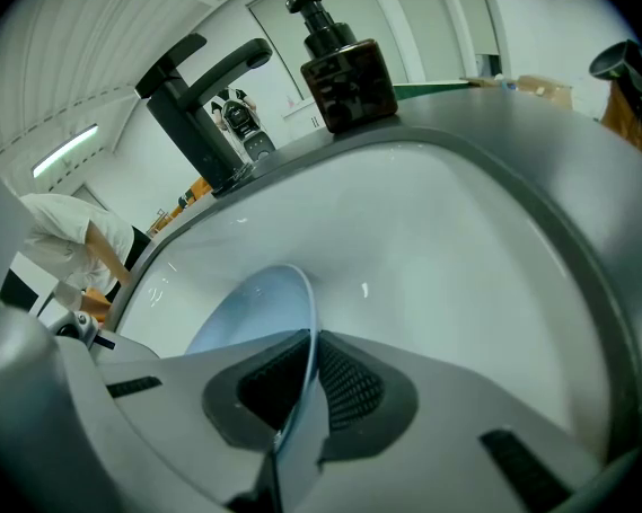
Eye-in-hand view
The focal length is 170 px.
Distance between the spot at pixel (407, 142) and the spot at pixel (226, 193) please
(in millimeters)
190 mm
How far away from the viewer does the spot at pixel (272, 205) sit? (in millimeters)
172 mm
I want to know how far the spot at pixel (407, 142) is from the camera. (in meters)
0.102 m
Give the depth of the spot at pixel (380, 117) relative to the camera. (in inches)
4.7 in
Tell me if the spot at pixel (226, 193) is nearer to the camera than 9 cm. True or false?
False
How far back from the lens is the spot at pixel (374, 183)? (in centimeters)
13.1 cm
